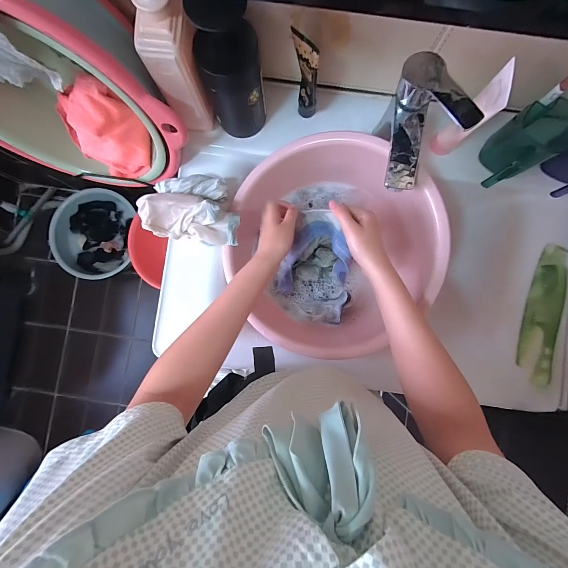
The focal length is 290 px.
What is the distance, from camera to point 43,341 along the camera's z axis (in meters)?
1.456

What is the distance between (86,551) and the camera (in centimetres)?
14.6

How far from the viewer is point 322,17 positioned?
0.390 metres

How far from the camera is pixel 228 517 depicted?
17.3 centimetres

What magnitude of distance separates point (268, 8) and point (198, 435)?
0.512 meters

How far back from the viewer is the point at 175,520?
6.89 inches

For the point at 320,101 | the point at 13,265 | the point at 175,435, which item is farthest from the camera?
the point at 13,265

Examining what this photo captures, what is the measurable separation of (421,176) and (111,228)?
4.539 feet

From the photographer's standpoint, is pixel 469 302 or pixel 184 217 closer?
pixel 184 217

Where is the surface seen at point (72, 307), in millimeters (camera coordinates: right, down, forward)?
(-1004, 110, 1386)

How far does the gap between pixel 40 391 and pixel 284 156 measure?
1.811 m

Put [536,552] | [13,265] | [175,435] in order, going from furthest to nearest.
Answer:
[13,265], [175,435], [536,552]

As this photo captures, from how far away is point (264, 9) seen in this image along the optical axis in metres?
0.374

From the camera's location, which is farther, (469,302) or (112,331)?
(112,331)

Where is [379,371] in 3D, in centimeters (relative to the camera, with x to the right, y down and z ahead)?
(14.0, 12.8, 42.8)

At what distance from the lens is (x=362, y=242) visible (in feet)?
1.256

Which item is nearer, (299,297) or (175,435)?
(175,435)

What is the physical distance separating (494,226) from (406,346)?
377 millimetres

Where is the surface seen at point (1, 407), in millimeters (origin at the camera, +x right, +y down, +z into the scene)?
(-1338, 586, 1382)

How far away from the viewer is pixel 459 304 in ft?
2.001

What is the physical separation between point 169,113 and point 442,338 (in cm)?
65.4

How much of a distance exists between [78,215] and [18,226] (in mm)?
279

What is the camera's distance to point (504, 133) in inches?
18.45
